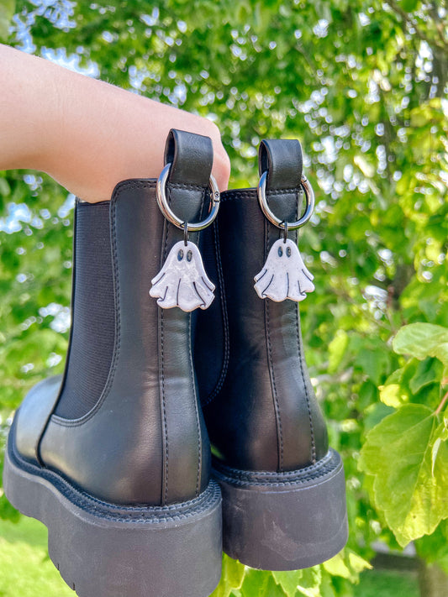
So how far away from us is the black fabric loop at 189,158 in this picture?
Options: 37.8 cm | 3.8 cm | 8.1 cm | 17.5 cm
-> 37.8 cm
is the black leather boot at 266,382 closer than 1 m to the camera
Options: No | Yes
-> Yes
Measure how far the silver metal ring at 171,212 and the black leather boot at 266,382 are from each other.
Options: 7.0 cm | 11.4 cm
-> 11.4 cm
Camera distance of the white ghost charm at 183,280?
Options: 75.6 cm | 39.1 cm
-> 39.1 cm
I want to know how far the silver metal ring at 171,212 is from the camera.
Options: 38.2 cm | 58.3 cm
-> 38.2 cm
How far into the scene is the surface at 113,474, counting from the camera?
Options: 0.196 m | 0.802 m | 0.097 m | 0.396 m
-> 0.396 m
